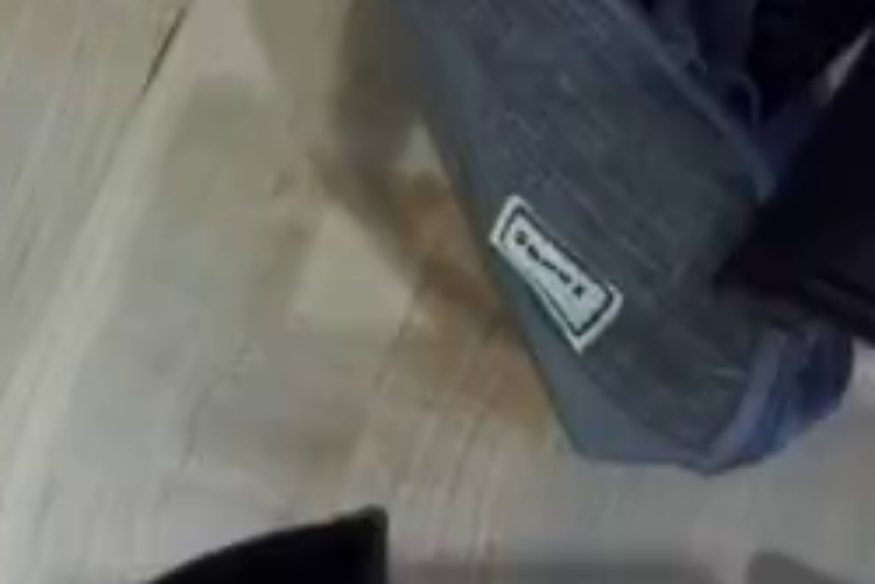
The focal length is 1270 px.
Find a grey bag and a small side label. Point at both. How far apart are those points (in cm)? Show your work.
Grey bag: at (614, 155), depth ≈ 27.9 cm
Small side label: at (582, 298), depth ≈ 30.1 cm
Offset across the image ≈ 2.9 cm
Depth offset = 30.1 - 27.9 = 2.2 cm
Straight-line distance = √(offset across the image² + depth offset²) = √(2.9² + 2.2²) = 3.6 cm
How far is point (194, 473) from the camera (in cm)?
33.4
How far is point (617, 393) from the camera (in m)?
0.307
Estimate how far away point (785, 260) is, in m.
0.222
